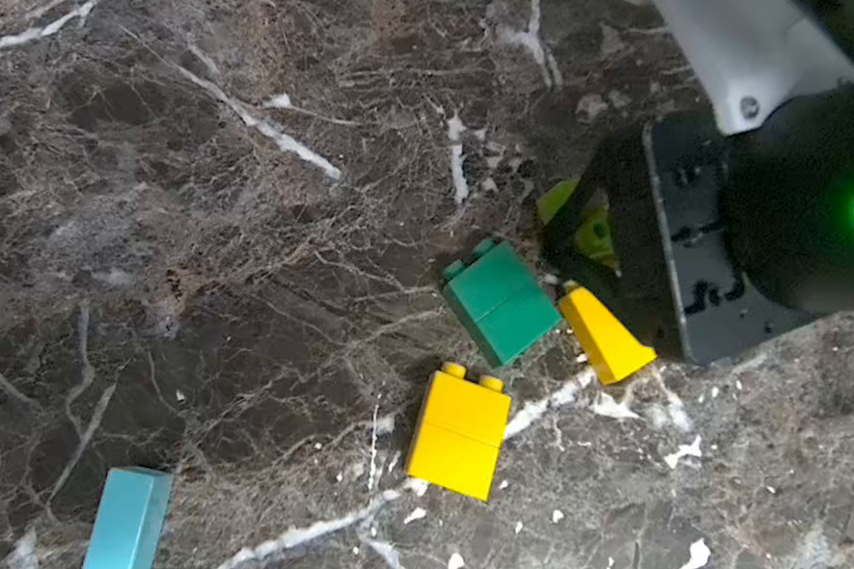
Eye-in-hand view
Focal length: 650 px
Q1. If a hook dragged the lime brick near x=586, y=224 horizontally until it lined up with the picture's centre, would it move right or left?
A1. Left.

Q2. If the lime brick near x=586, y=224 tows the pale blue brick near x=124, y=539 behind it, which way is the pair heading in the image, left or right?
A2. Right.

Q3. To make the dark green brick near x=493, y=292 bump the pale blue brick near x=124, y=539 by a sideways shove, should the shove go leftward or rightward, as the camera sees it?
A3. Leftward.

Q4. If a printer prints this photo starting from its bottom edge, which of the lime brick near x=586, y=224 or the pale blue brick near x=124, y=539 gets printed first?
A4. The pale blue brick.

